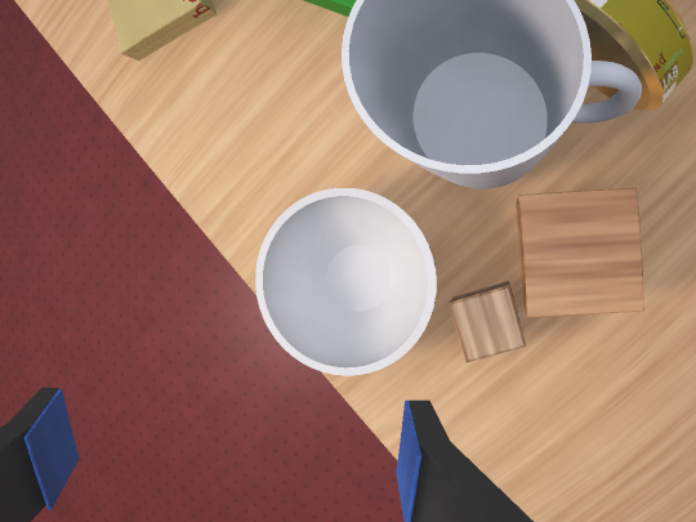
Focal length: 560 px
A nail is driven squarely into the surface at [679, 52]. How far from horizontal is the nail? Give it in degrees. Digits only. 39
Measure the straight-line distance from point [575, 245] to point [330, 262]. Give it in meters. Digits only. 0.144
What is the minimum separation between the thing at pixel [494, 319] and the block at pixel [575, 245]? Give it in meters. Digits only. 0.004
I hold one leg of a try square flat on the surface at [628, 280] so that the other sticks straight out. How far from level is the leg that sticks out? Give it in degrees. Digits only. 90
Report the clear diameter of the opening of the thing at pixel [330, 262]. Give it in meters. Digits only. 0.090
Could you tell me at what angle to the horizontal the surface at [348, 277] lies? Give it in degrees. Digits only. 0
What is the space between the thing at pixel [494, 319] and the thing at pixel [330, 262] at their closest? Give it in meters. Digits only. 0.007
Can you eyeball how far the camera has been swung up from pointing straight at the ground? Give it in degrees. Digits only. 16
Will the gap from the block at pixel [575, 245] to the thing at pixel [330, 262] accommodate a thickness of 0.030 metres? yes
